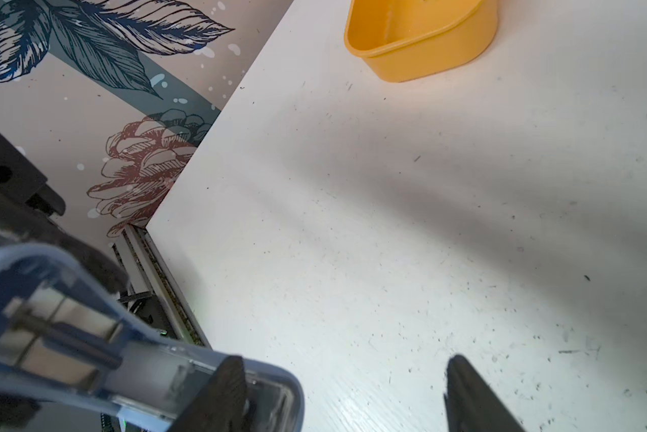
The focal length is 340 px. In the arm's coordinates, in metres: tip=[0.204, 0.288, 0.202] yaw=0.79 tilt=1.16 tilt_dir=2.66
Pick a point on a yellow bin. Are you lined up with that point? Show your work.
Yellow bin: at (422, 37)
Spot straight below the gripper: (502, 403)
Offset right in the picture ~ 0.015 m, after correcting for the viewing angle (in raw pixels, the point is left of the landing spot)
Offset up in the picture ~ 0.272 m
Picture right, in the arm's axes = (cos(yaw), sin(yaw)) = (cos(0.79), sin(0.79)) = (0.704, 0.710)
Picture up, in the arm's axes = (-sin(yaw), cos(yaw)) = (-0.710, 0.704)
Move = offset right * picture right + offset up * picture up = 0.015 * (0.704, 0.710) + 0.272 * (-0.710, 0.704) = (-0.183, 0.202) m
Goal = tip + move = (0.204, 0.288) + (-0.183, 0.202) = (0.021, 0.490) m
Distance to move = sqrt((-0.183)**2 + 0.202**2) = 0.273 m
Lined up (within 0.02 m)? 0.273 >= 0.02, so no
